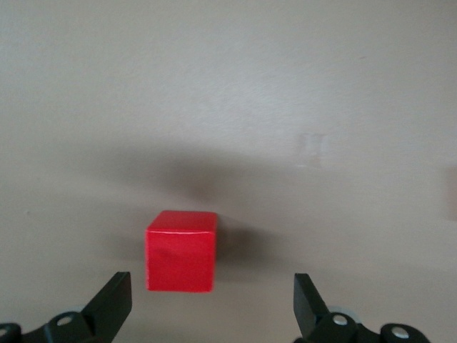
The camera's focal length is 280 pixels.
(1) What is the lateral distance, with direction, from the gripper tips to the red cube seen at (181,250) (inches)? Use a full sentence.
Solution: With respect to the gripper tips, the lateral displacement of the red cube seen at (181,250) is 0.9 inches to the left.
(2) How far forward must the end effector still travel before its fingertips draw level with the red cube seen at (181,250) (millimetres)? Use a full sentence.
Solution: The red cube seen at (181,250) lies ahead of the gripper tips, along the gripper axis, by 17 millimetres.
